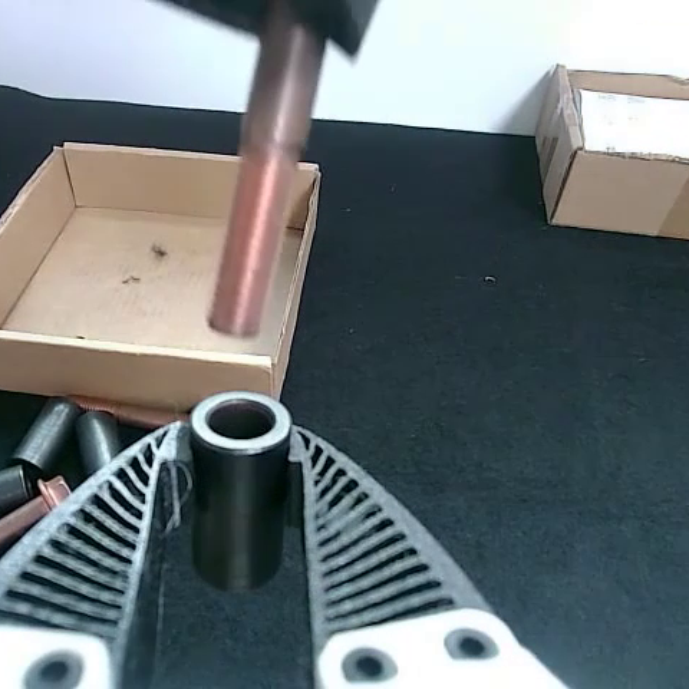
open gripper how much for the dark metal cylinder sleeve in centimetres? 1.7 centimetres.
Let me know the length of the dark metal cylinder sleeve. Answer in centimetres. 4.0 centimetres.
